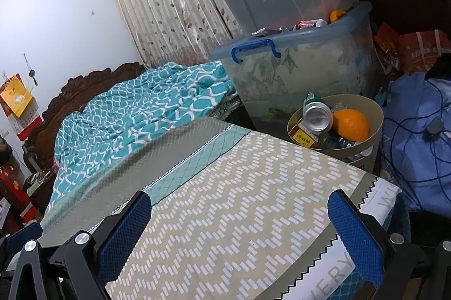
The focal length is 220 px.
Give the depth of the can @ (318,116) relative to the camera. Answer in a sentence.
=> Along the camera's viewing axis, the can @ (318,116) is 15.4 inches out.
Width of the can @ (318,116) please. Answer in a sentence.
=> The can @ (318,116) measures 2.9 inches across.
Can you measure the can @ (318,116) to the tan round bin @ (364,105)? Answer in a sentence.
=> The can @ (318,116) and the tan round bin @ (364,105) sit about 5.9 inches from each other.
